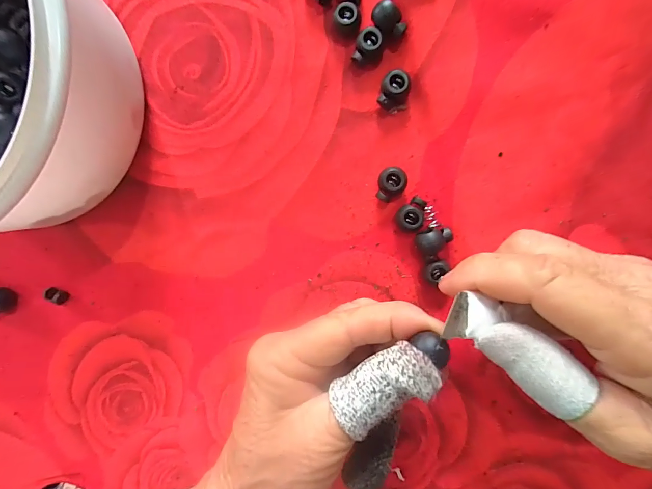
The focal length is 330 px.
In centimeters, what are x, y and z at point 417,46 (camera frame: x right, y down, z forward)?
(4.9, -10.5, 17.3)

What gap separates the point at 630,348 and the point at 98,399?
0.271 m

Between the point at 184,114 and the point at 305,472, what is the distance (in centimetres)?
19.1

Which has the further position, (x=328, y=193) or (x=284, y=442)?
(x=328, y=193)

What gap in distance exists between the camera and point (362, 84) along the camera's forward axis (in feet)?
0.597

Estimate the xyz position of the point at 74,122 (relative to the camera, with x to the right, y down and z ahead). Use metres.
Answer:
(-0.103, -0.050, 0.133)

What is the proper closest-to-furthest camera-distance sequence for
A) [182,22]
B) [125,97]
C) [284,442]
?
[284,442] → [125,97] → [182,22]

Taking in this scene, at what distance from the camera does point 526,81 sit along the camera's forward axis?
6.64 inches

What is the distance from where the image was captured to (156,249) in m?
0.199

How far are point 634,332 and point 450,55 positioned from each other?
0.148m

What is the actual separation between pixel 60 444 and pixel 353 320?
0.218 meters

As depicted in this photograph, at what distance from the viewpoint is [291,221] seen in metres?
0.193

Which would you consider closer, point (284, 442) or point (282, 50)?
point (284, 442)

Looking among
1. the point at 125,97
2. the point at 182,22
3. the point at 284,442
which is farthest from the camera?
the point at 182,22

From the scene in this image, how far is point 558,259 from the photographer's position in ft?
0.385

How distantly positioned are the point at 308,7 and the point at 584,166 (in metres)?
0.170

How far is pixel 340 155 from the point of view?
187mm

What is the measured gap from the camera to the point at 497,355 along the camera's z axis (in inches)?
4.84

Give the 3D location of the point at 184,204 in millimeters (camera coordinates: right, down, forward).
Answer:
(-85, -24, 196)

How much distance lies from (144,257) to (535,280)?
0.204 metres

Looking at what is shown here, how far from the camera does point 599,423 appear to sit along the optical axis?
0.110 meters

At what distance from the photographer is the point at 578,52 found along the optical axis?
16.6 cm

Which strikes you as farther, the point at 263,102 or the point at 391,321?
the point at 263,102
